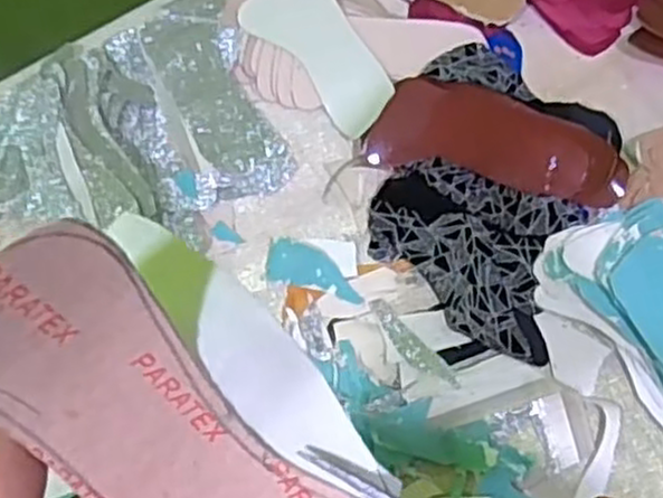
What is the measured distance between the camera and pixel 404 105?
2.198ft

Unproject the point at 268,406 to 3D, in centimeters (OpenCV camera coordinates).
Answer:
(-1.9, 4.8, 25.9)

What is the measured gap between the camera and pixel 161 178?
0.68m

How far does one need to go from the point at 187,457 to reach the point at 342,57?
0.48 m

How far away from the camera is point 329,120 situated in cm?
69.5

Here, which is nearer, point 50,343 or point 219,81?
point 50,343

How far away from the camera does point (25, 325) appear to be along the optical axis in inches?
8.42

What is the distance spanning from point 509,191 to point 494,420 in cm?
17.7

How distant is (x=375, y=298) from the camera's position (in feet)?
2.15

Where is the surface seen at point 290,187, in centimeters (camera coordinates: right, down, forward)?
(-3.3, -5.0, 69.0)

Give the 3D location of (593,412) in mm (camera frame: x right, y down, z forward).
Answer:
(195, 122, 615)

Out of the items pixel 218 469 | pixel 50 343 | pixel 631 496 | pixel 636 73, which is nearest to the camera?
pixel 50 343

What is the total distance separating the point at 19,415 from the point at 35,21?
125.3cm

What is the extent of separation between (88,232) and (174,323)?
0.04 meters

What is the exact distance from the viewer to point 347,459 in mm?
260

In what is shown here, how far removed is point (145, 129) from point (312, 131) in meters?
0.13

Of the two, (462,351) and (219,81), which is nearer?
(462,351)

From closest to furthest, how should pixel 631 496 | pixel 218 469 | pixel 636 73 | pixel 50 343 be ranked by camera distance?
pixel 50 343
pixel 218 469
pixel 631 496
pixel 636 73

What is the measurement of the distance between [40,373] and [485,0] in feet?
1.86

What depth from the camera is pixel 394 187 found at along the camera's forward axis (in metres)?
0.67

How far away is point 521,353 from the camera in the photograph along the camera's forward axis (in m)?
0.62

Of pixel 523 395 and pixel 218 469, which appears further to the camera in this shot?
pixel 523 395

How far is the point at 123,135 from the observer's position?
69.8 centimetres
